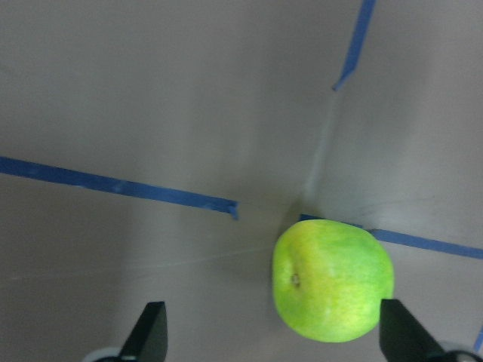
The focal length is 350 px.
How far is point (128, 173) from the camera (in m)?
0.23
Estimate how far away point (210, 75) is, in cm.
22.5
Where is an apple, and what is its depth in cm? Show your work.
Location: (333, 271)
Edges: (272, 280), (393, 280)
Size in pixels = 393 - 272 = 121 px
Physical size ~ 7.8 cm
Distance from the camera = focal length * physical size / size in pixels = 350 * 7.8 / 121 = 22.6 cm
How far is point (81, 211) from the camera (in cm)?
22.5
